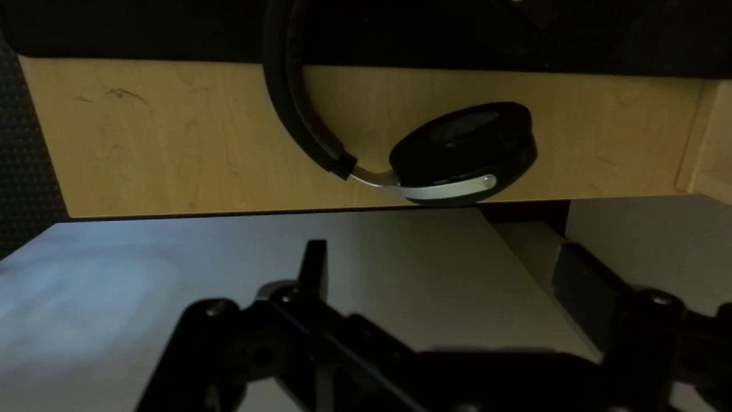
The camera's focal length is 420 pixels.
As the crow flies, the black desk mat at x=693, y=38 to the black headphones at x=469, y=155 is 0.224 m.
